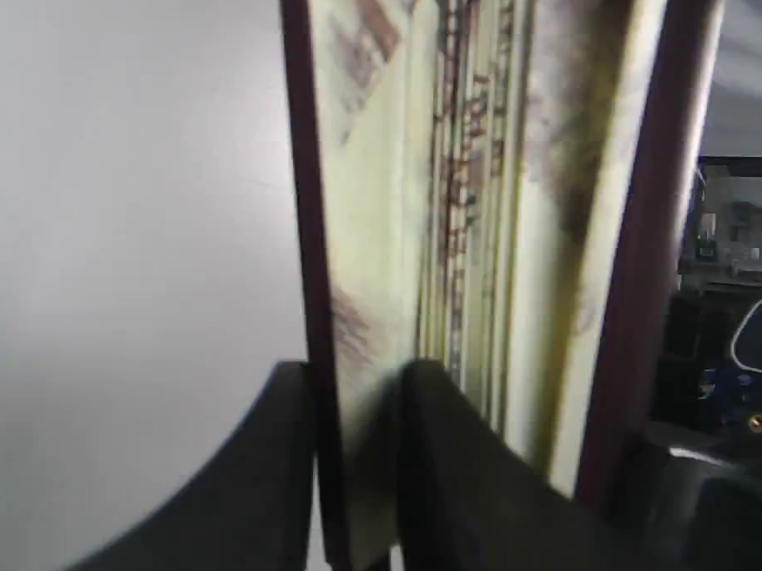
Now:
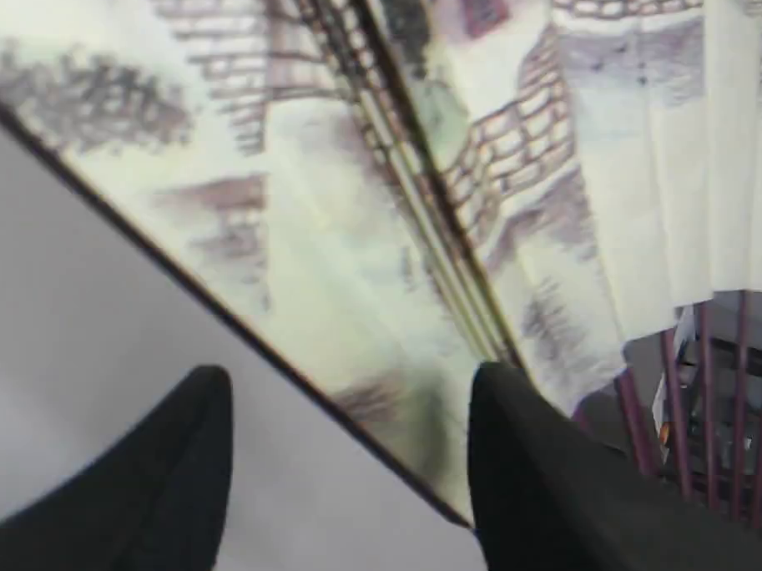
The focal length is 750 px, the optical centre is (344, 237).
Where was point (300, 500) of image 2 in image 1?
hidden
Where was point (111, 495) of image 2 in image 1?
on the gripper
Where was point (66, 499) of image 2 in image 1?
on the gripper
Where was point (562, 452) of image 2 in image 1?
on the gripper
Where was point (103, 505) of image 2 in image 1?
on the gripper
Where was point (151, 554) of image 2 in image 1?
on the gripper
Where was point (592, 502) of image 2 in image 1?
on the gripper
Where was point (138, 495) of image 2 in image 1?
on the gripper
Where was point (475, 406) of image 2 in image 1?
on the gripper
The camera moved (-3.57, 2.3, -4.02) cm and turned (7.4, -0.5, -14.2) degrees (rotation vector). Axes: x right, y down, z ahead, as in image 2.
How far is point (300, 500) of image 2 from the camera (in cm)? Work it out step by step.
In image 1: hidden, so can't triangulate
Depth ≈ 37.3 cm
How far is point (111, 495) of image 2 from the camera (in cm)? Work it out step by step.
In image 1: it moves with the camera, so can't triangulate
Depth ≈ 7.8 cm
